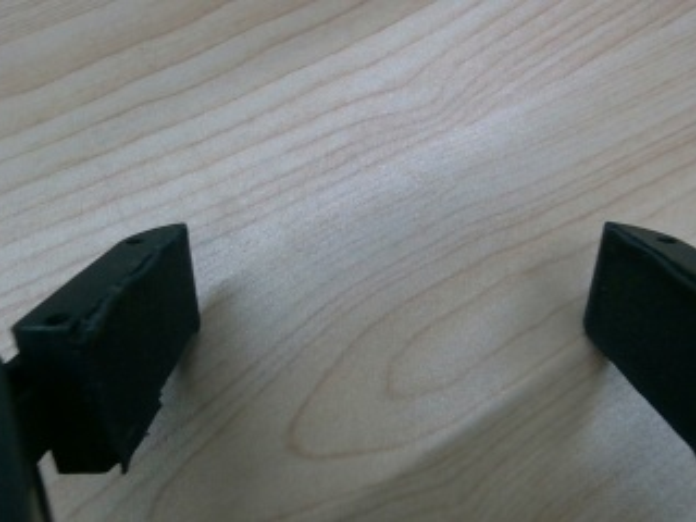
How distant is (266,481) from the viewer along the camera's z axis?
3.58 inches

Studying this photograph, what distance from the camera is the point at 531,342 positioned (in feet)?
0.33

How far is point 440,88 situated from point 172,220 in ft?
0.25

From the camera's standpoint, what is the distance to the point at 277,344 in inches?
3.95

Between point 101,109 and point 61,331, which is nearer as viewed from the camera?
point 61,331

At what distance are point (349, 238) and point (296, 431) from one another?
0.04 m

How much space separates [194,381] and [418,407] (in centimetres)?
4.6

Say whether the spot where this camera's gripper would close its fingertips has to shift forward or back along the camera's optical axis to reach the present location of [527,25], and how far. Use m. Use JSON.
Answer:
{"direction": "forward", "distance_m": 0.020}

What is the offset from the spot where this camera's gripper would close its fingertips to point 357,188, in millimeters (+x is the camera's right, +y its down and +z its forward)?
(-10, -20, 2)

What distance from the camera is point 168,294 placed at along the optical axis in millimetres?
82

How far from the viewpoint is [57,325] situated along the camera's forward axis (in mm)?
63

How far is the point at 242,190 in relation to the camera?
4.46 inches

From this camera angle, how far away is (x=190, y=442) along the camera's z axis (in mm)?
94

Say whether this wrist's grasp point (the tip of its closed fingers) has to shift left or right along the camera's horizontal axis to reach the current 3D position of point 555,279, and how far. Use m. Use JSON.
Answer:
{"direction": "right", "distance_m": 0.034}

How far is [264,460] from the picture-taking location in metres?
0.09

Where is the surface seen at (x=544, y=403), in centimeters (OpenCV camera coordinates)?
(4.0, 2.9, 9.5)

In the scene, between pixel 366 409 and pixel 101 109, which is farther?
pixel 101 109

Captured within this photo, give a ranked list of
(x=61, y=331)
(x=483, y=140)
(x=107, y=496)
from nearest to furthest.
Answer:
1. (x=61, y=331)
2. (x=107, y=496)
3. (x=483, y=140)

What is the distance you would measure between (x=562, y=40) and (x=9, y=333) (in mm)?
155

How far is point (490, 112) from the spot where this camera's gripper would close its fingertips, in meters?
0.05

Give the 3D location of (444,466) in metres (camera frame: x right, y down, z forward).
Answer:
(0.019, 0.040, 0.091)

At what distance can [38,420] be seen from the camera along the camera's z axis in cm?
6.2

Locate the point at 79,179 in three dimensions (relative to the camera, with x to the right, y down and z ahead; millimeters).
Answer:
(-64, -20, 114)

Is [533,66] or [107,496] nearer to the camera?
[107,496]

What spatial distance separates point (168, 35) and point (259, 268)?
74 millimetres

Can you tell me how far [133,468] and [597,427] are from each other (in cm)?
9.2

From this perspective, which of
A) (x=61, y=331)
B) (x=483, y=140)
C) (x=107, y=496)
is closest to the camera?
(x=61, y=331)
